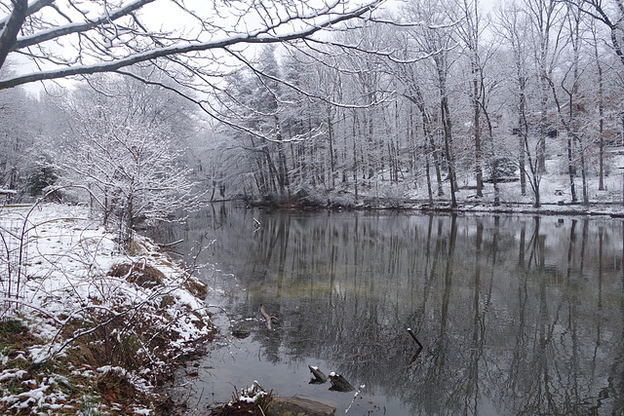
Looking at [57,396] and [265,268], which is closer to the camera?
[57,396]

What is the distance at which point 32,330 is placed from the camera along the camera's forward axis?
371 centimetres

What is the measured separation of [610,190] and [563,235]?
11.9 metres

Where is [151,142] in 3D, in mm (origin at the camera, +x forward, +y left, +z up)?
(9148, 3700, 1507)

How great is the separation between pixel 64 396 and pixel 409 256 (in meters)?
10.6

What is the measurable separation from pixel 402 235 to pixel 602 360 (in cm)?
1202

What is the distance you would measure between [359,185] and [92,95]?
21.1 m

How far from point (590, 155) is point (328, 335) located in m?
24.6

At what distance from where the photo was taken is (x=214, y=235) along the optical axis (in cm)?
1870

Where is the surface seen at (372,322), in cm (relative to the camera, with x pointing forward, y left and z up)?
(673, -103, -195)

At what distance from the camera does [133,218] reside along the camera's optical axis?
361 inches

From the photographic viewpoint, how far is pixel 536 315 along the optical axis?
6895 millimetres

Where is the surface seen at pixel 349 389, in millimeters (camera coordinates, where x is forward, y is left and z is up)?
(4578, -433, -2094)

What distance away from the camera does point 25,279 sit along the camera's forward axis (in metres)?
4.53

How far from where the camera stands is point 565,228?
17.8 m

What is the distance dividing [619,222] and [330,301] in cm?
1834

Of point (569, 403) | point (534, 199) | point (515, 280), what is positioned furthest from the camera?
point (534, 199)

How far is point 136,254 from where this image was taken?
7.20m

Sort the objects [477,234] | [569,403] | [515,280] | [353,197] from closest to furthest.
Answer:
[569,403], [515,280], [477,234], [353,197]

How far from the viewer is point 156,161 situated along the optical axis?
31.3 ft

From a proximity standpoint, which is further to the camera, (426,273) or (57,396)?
(426,273)

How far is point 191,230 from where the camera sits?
67.8 ft

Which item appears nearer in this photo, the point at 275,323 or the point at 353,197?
the point at 275,323
